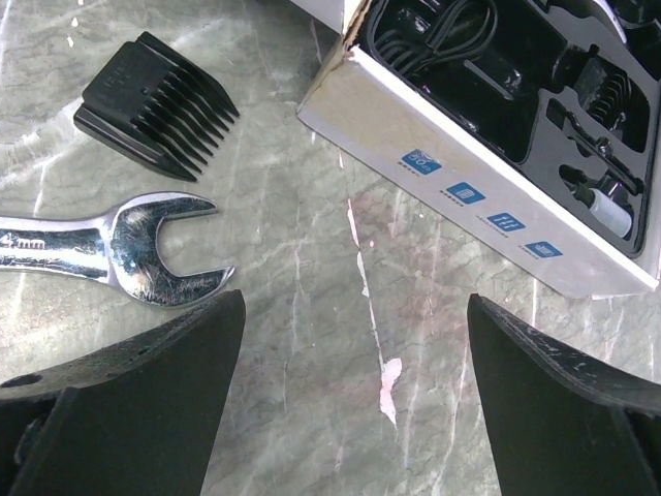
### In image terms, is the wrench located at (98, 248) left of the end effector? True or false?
true

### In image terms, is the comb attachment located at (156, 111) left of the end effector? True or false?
true

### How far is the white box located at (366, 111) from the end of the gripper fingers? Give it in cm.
9.1 centimeters

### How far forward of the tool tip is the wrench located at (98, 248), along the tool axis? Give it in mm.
24 millimeters

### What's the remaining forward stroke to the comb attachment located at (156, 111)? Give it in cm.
7.8 centimeters

